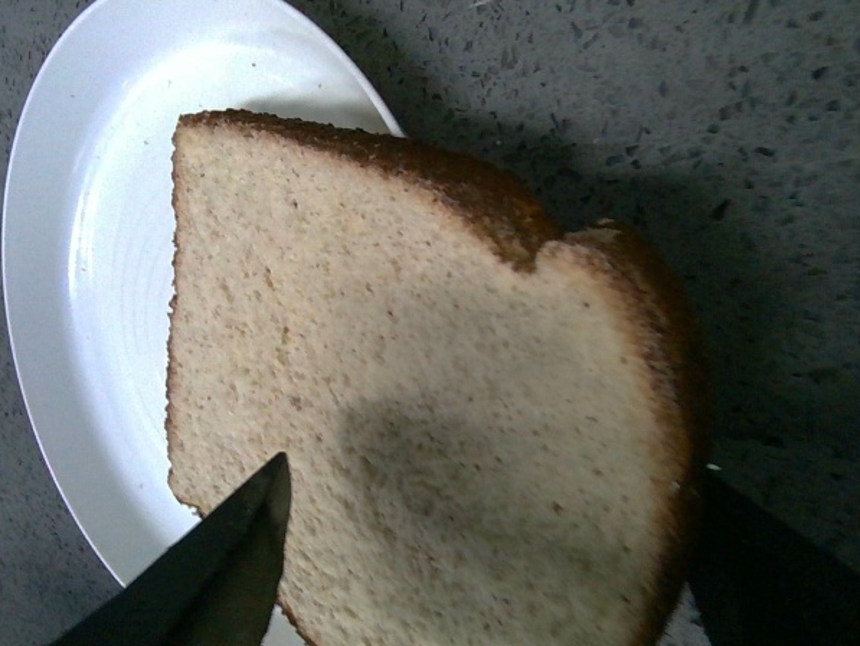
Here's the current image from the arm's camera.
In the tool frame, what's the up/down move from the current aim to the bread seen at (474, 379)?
18 mm up
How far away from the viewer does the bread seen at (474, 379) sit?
92 mm
